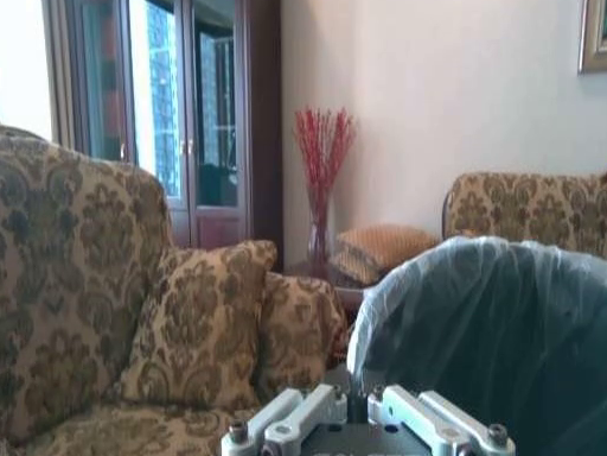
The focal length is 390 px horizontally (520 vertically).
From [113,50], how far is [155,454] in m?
2.653

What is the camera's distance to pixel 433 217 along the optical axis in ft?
7.666

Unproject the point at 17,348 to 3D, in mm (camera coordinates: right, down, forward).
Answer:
(-676, 216, 953)

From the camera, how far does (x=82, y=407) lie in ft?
3.477

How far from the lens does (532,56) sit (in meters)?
2.075

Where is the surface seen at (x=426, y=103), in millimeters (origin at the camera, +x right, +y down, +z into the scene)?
(754, -572, 2337)

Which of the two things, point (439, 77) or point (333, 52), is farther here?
point (333, 52)

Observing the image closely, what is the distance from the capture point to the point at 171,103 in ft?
8.832

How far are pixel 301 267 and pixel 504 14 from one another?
1.607m

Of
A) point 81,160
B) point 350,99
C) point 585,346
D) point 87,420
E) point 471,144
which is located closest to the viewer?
point 585,346

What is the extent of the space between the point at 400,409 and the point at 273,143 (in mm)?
2566

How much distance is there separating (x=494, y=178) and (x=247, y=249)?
4.604ft

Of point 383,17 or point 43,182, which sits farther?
point 383,17

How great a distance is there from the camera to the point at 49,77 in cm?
306.4

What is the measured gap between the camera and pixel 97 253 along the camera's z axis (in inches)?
46.23

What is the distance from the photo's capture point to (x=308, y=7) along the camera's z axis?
265.5cm

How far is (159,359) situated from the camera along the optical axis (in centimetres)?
111.4

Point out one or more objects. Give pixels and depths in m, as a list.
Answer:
- trash bin [519,366]: 0.268 m
